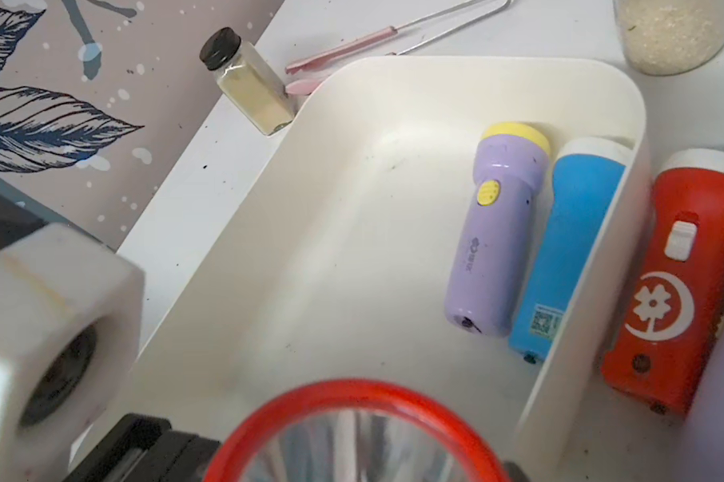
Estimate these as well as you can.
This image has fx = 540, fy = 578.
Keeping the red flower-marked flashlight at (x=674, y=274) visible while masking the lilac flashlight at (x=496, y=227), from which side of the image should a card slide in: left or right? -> left
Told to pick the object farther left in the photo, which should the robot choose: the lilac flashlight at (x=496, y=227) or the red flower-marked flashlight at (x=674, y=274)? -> the lilac flashlight
